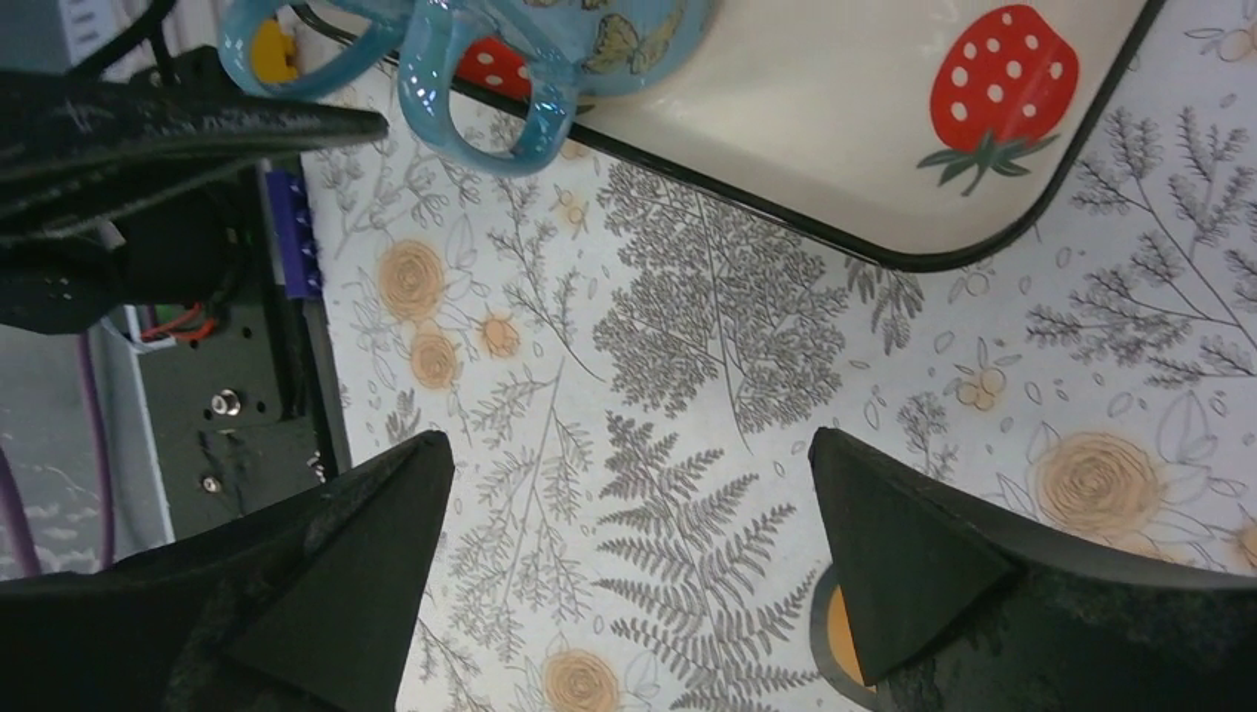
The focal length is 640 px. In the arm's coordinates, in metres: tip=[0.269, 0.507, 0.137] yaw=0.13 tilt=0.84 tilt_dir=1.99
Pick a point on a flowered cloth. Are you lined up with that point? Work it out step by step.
Flowered cloth: pixel (712, 343)
Where the gripper would land, going straight down: (728, 381)
Offset right in the picture ~ -0.006 m
Offset up in the picture ~ 0.016 m
Picture right, in the arm's axes = (cos(yaw), sin(yaw)) = (cos(0.13), sin(0.13)) = (0.992, 0.130)
Picture up, in the arm's axes = (-sin(yaw), cos(yaw)) = (-0.130, 0.992)
Move = offset right * picture right + offset up * picture up = -0.006 * (0.992, 0.130) + 0.016 * (-0.130, 0.992) = (-0.008, 0.015) m
Goal = tip + move = (0.269, 0.507) + (-0.008, 0.015) = (0.261, 0.522) m
Distance to move = sqrt((-0.008)**2 + 0.015**2) = 0.017 m
Lined up (within 0.02 m)? 0.017 < 0.02, so yes
